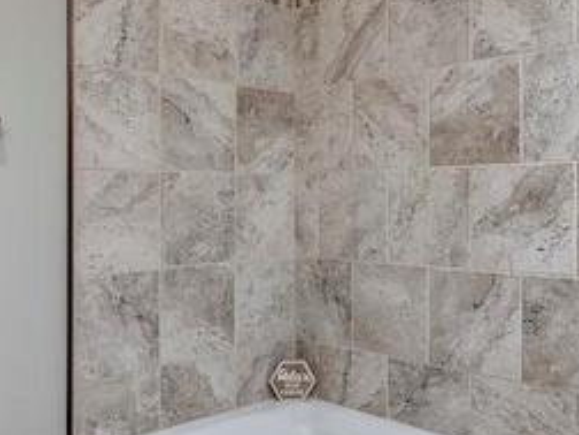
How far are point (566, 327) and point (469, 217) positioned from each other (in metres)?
0.41

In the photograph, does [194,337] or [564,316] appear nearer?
[564,316]

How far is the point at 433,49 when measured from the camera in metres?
2.04

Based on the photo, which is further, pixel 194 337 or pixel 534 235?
pixel 194 337

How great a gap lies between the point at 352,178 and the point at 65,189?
37.3 inches

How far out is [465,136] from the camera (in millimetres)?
1955

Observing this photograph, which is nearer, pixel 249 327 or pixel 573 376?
pixel 573 376

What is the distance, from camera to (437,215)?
6.66 feet

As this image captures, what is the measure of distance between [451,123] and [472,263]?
426 millimetres

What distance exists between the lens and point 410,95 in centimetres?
210

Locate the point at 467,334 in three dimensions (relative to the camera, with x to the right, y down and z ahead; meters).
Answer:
(0.53, 0.35, 1.97)

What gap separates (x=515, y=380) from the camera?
6.08 ft

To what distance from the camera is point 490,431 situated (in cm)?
191

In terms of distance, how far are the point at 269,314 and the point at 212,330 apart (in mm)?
260

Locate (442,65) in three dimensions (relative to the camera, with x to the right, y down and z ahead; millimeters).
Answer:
(468, -463, 2012)

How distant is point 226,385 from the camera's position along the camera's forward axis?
7.49 ft

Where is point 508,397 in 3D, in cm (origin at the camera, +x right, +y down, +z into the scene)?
(62, 51, 187)

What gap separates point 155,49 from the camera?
207cm

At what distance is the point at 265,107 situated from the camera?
7.80 ft

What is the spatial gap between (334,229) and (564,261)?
0.83 meters

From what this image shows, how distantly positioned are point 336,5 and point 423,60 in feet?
1.50
